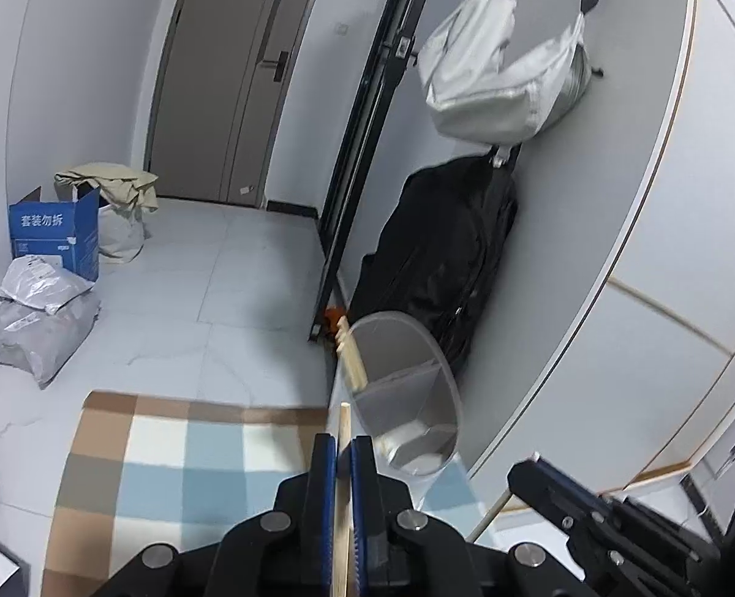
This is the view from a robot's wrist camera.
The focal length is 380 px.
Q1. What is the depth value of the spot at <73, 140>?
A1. I'd say 112 cm.

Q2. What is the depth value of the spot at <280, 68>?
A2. I'd say 192 cm.

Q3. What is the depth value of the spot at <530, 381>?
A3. I'd say 47 cm.

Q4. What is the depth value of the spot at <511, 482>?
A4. I'd say 14 cm.

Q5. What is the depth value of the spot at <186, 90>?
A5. I'd say 184 cm.

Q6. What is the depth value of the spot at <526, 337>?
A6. I'd say 50 cm.

